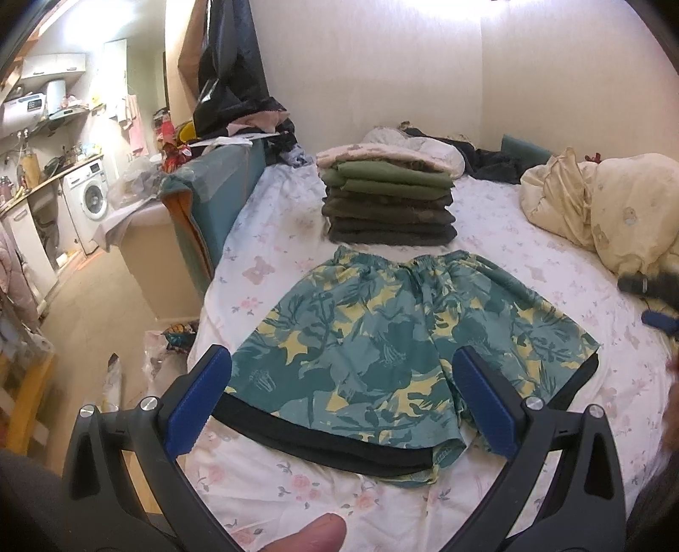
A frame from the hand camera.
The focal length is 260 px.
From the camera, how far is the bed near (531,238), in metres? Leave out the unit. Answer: 0.619
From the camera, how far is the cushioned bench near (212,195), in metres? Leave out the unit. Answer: 0.449
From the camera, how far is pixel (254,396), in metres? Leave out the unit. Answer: 0.273
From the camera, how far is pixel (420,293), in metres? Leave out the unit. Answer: 0.432
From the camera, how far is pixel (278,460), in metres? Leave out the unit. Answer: 0.214
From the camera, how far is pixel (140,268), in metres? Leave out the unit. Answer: 0.654
